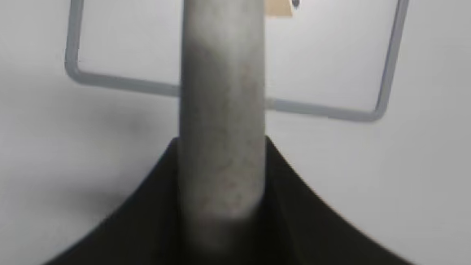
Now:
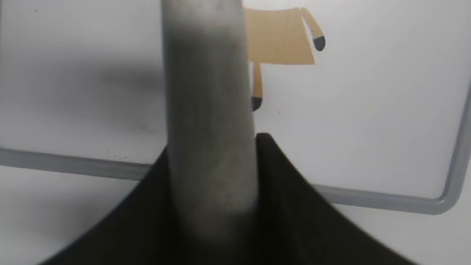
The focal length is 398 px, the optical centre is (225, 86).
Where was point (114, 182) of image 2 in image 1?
[154, 98]
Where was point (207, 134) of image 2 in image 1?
moved
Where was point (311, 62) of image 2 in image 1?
[290, 15]
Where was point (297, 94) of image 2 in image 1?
[281, 36]
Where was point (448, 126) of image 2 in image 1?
[378, 59]
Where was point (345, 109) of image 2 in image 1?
[312, 47]
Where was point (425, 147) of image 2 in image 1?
[364, 73]
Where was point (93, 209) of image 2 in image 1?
[139, 118]
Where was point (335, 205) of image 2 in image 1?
[305, 114]
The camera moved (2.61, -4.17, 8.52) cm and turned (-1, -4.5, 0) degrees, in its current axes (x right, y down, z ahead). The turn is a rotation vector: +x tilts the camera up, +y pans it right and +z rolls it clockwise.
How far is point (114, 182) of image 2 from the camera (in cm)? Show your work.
Match in image 1: (154, 98)
Lens distortion: small
With the camera's turn undone = (154, 98) rotated by (1, 4.5, 0) degrees = (186, 91)
Parallax in y = 91 - 182 = -91 px
Pixels from centre = 91 - 86 = 5 px
Depth = (focal length × move down - pixels from centre × move ahead) / parallax = (398 × (-4.17) - 5 × 8.52) / (-91) = (-1659.66 - 42.6) / (-91) = -1702.26 / (-91) = 18.7 cm
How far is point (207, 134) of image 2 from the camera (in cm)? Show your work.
Match in image 1: it moved, so can't triangulate
Depth ≈ 8.5 cm
